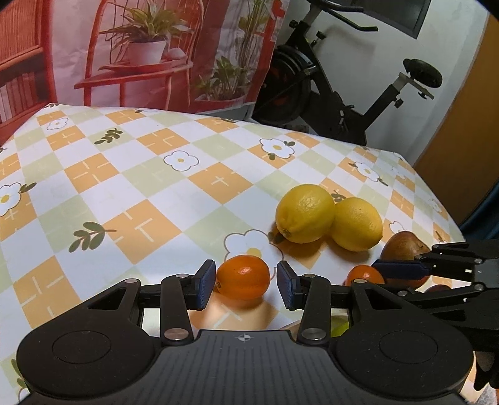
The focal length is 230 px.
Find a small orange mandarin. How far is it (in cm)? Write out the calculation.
Pixel: (243, 277)
Edge pixels: (233, 300), (253, 255)
Apparent span = √((253 − 233)² + (300 − 255)²) = 49 px
Physical span ≈ 3.7 cm
Distance from the camera = focal length × physical span ÷ apparent span = 230 × 3.7 ÷ 49 = 17.4 cm
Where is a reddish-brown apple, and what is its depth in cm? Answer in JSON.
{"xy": [404, 249], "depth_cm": 19.5}
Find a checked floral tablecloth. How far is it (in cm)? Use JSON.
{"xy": [131, 193], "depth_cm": 22.5}
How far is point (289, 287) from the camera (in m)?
0.109
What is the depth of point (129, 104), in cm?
67.4
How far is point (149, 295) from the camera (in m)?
0.089
